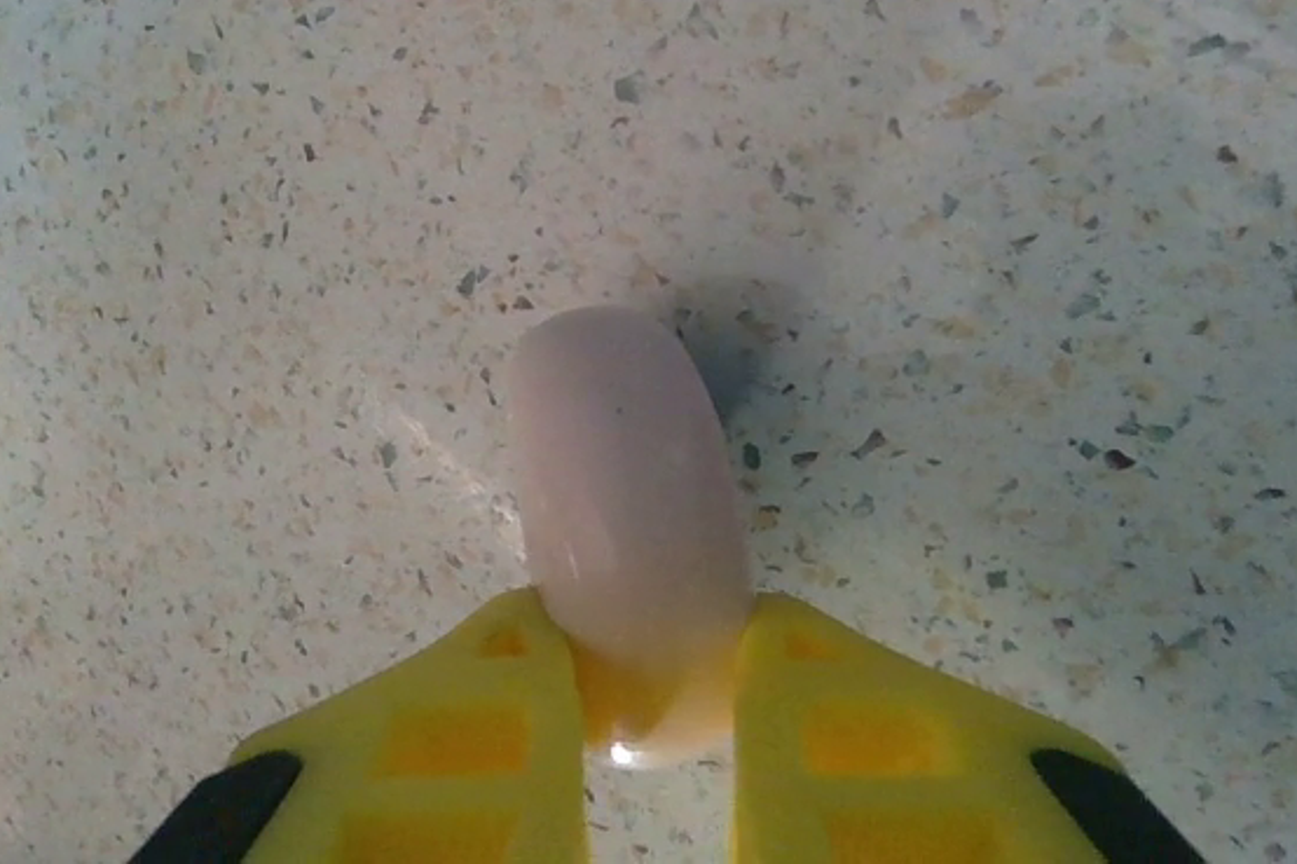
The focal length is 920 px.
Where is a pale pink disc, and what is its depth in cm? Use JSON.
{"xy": [616, 478], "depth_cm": 8.3}
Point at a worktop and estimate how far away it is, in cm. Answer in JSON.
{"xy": [1066, 92], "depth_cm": 10.1}
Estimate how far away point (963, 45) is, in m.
0.10
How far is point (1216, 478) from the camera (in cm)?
10.0
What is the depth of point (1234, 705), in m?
0.10
